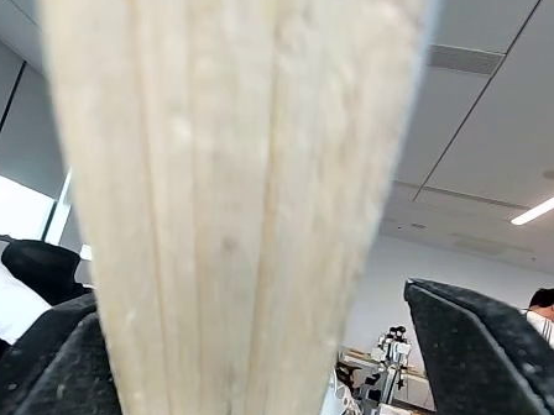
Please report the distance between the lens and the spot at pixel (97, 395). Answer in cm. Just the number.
6.1
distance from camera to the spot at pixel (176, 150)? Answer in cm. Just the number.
5.2
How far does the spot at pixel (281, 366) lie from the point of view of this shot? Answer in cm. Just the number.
6.3
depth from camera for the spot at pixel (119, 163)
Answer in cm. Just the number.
5.3
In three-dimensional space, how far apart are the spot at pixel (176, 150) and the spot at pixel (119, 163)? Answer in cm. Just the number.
0.8
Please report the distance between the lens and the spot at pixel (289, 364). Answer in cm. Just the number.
6.4
